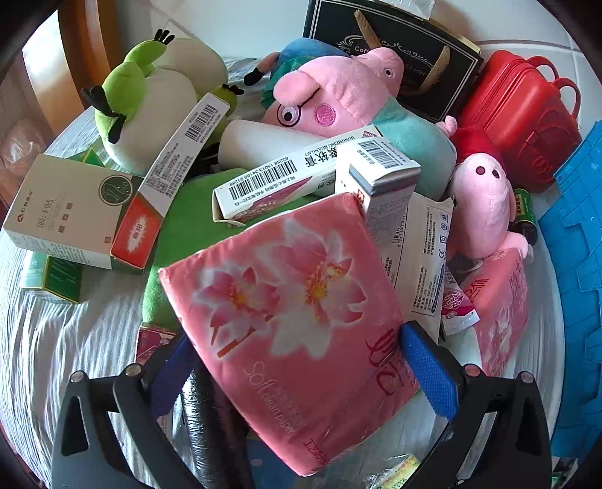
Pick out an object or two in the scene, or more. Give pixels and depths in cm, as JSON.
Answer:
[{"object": "pink tissue brick", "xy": [294, 320], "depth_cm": 8.3}]

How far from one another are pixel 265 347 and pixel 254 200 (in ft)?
0.23

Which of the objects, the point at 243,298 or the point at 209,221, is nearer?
the point at 243,298

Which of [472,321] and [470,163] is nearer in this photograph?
[472,321]

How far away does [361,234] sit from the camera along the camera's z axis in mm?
93

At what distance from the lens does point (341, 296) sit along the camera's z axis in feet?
0.29

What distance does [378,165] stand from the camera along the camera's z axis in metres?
0.08

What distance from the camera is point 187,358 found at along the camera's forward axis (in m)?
0.08

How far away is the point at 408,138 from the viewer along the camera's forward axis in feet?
0.50

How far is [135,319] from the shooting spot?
14.7cm

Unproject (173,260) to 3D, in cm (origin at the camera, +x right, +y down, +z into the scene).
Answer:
(-7.6, 0.3, 12.3)

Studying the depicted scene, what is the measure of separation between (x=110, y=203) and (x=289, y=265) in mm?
155

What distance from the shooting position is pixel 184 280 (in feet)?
0.25

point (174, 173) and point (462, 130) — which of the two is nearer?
point (174, 173)

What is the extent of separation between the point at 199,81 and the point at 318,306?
0.27 m

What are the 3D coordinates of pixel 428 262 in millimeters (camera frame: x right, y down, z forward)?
(74, 5, 119)

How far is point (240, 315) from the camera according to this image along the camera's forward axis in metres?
0.08

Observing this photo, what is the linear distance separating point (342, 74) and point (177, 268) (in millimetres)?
172
